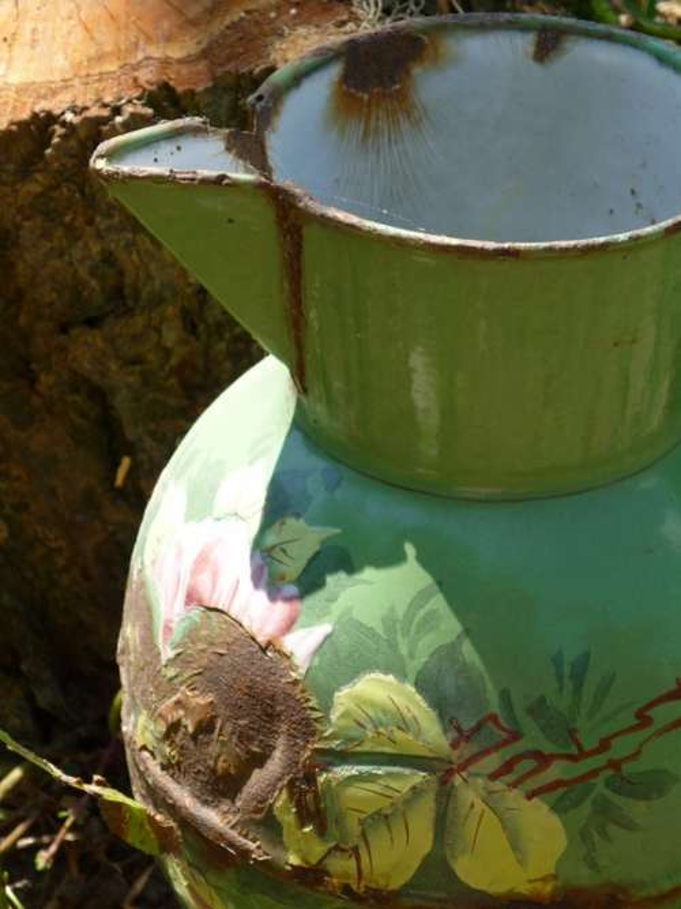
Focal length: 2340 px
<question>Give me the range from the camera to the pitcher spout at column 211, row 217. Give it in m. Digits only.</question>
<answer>0.655</answer>
